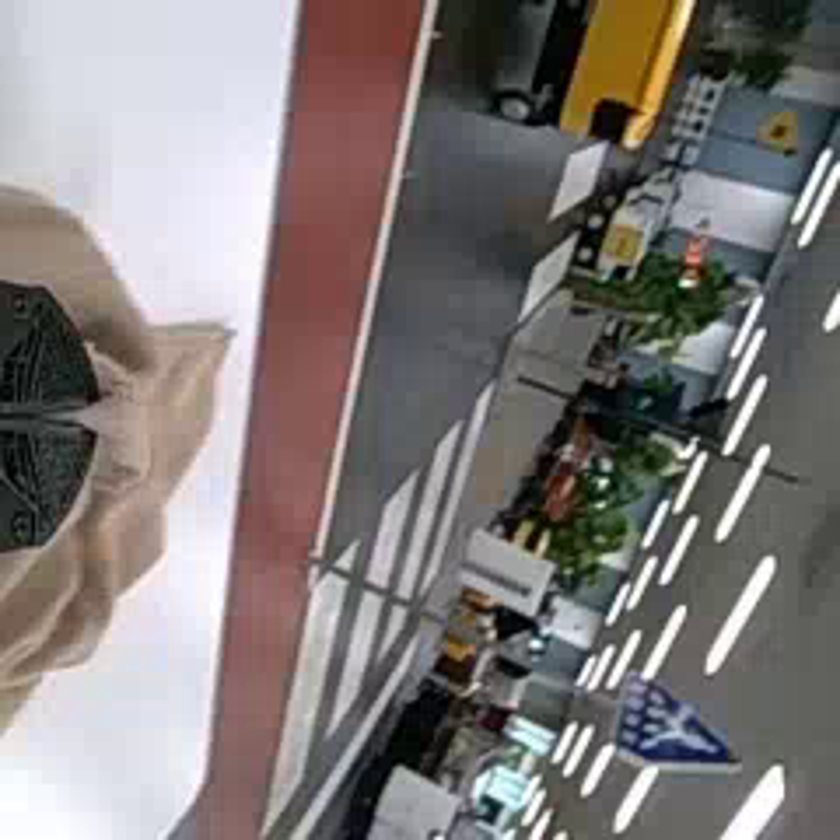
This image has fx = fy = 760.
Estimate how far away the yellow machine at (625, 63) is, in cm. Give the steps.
True span ≈ 41.4 cm
Opposite edges: (584, 51), (670, 78)
Span in the image = √((670 − 584)² + (78 − 51)²) = 90 px
Depth = focal length × true span / span in the image = 760 × 41.4 / 90 = 349.6 cm
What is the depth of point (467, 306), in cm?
484.9
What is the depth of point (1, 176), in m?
0.359
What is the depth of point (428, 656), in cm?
880.8
